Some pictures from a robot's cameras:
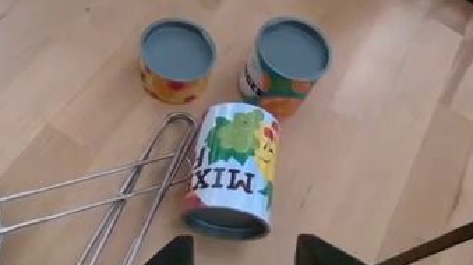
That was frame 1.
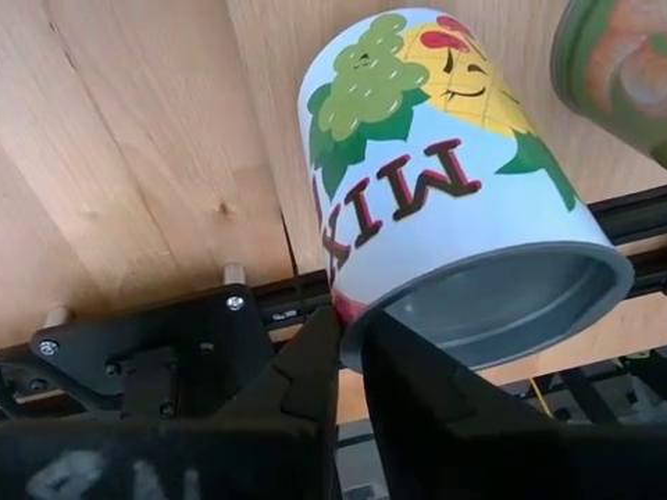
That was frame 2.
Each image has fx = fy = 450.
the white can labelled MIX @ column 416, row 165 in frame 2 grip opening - 6cm
